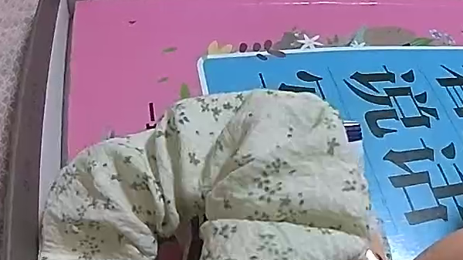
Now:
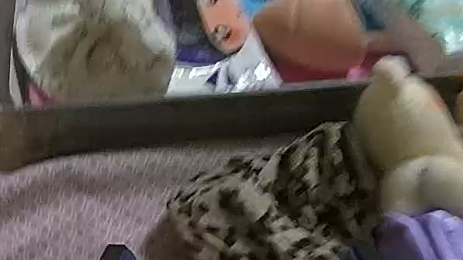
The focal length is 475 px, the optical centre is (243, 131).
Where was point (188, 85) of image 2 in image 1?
out of view
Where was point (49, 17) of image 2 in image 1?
out of view
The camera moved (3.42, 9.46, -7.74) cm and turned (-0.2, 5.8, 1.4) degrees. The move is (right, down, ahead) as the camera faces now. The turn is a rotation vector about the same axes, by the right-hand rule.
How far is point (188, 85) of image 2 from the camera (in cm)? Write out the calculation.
Match in image 1: out of view, so can't triangulate
Depth by eye ~ 18.9 cm
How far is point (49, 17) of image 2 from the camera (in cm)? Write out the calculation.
Match in image 1: out of view, so can't triangulate
Depth by eye ~ 19.2 cm
